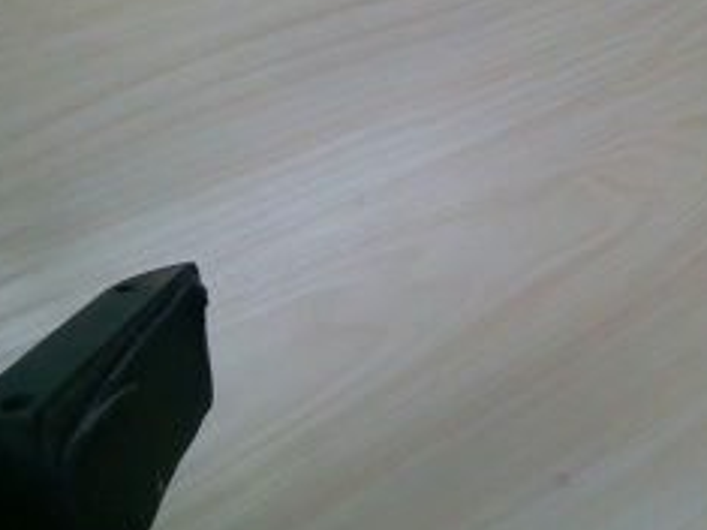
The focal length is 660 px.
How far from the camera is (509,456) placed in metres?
0.258

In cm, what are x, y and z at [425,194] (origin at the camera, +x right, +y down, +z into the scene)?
(3.1, -3.0, 27.3)

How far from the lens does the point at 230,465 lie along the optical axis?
0.246 meters

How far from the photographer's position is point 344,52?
280mm

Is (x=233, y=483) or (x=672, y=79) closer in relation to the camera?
(x=233, y=483)

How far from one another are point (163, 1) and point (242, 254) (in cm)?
11.1

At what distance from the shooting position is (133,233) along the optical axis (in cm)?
25.7

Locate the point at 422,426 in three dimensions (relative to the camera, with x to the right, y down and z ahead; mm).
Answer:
(28, 63, 256)

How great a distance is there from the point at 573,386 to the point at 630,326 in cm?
3.8

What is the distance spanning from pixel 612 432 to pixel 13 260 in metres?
0.242

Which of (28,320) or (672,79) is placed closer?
(28,320)

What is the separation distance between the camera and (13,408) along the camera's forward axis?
0.065 metres

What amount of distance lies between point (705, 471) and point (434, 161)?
0.176 m

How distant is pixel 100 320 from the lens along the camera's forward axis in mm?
79

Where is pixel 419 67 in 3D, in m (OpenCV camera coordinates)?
(0.029, -0.086, 0.283)

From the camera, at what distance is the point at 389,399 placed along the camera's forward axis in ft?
0.841

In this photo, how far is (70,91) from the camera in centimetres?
26.4

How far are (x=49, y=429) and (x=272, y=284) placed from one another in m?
0.197

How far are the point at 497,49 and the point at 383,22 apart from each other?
0.053 m

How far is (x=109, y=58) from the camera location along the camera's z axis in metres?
0.268
